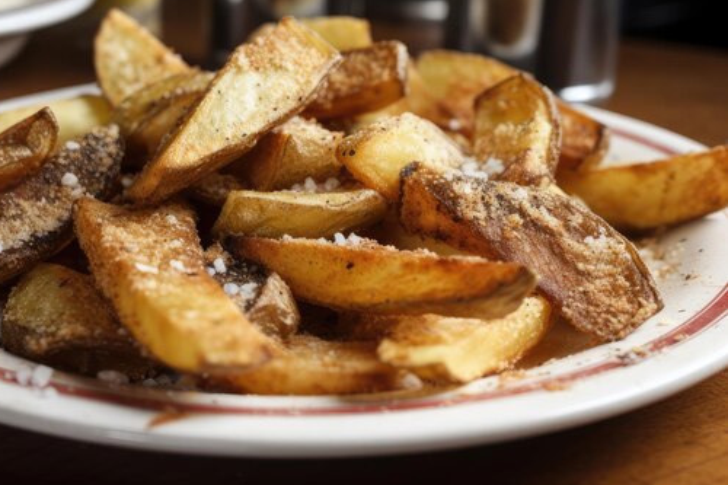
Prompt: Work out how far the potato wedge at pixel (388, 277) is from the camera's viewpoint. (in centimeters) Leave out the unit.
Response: 49.6

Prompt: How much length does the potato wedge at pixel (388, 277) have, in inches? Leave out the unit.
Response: 3.1

